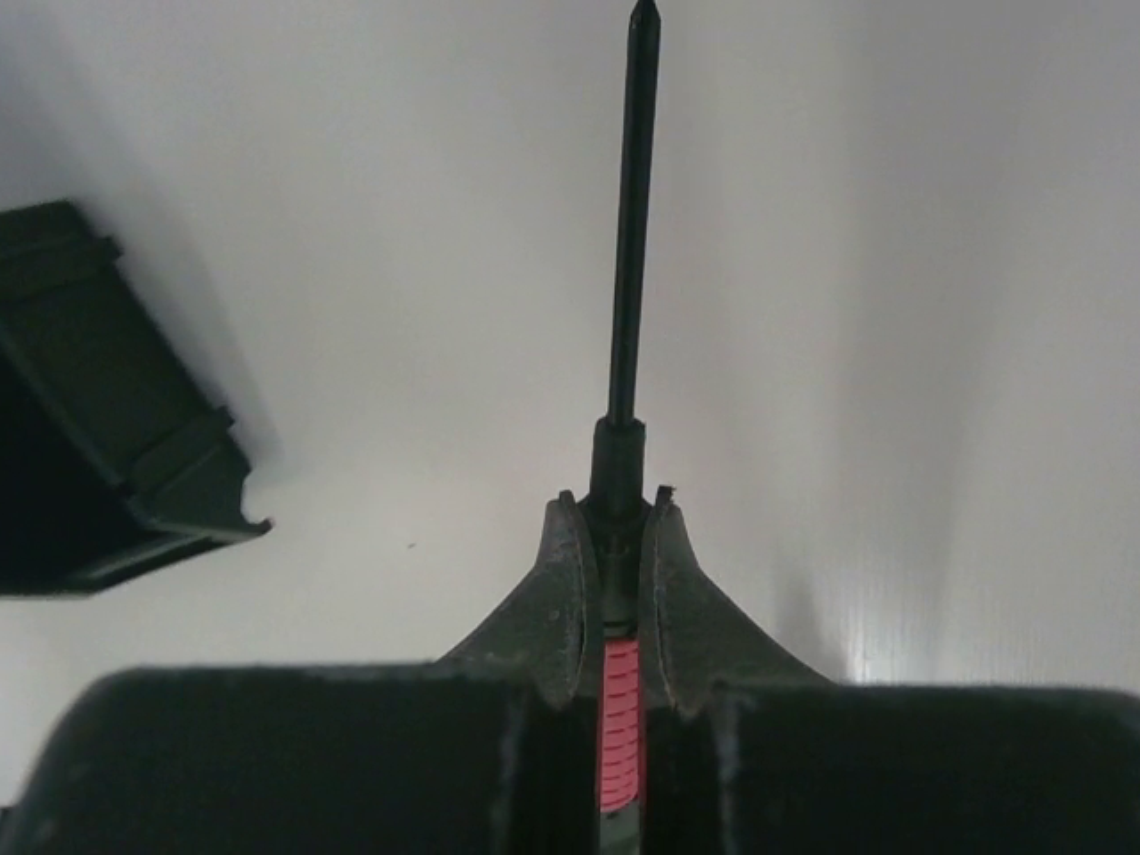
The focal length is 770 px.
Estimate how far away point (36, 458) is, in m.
0.32
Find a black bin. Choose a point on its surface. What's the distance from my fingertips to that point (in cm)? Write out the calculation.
Where the fingertips would meet: pixel (623, 515), depth ≈ 14.9 cm
Black bin: pixel (61, 464), depth ≈ 31.9 cm
Ahead = object depth - fingertip depth = 31.9 - 14.9 = 17.0 cm
Right of the fingertips ≈ -23.8 cm
Down from the fingertips ≈ -0.2 cm
Total distance = √(ahead² + right² + down²) = √(17.0² + (-23.8)² + (-0.2)²) = 29.2 cm
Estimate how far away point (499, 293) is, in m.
0.34
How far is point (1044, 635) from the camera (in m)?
0.40
